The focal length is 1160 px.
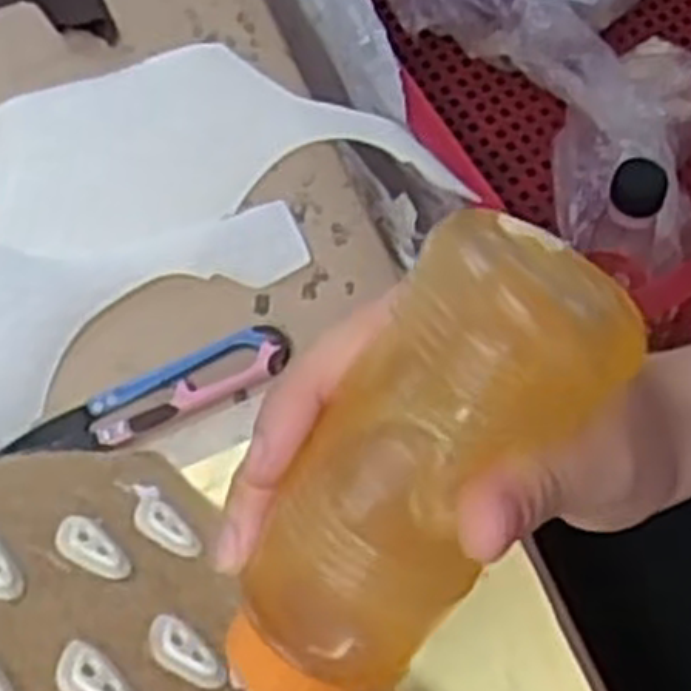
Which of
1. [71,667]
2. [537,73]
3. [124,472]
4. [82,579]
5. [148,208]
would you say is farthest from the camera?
[537,73]

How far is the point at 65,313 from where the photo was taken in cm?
41.2

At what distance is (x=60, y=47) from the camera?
0.462 metres

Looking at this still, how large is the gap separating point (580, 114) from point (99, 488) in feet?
1.856

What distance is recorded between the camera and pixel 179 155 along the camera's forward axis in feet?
1.449

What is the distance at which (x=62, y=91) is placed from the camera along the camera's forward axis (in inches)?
17.85

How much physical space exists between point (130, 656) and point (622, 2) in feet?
2.446

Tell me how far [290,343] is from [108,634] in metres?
0.129

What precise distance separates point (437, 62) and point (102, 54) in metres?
0.489

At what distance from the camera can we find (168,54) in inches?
17.96

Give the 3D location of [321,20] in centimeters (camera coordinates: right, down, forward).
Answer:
(-1.4, -18.4, 64.4)

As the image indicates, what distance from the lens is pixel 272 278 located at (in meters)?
0.420

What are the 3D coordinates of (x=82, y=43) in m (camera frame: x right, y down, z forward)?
(-0.105, -0.121, 0.463)

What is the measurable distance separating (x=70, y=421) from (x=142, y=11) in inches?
6.86

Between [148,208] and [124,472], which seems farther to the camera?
[148,208]

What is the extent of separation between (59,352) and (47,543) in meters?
0.099

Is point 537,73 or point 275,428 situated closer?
point 275,428

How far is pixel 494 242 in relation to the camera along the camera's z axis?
233mm

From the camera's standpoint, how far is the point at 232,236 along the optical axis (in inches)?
16.73

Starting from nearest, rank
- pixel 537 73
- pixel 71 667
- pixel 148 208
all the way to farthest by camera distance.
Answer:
pixel 71 667 → pixel 148 208 → pixel 537 73

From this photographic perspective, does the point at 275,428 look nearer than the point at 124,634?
Yes

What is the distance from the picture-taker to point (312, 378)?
0.254 m

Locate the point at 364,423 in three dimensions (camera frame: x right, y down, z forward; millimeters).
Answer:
(4, 16, 243)
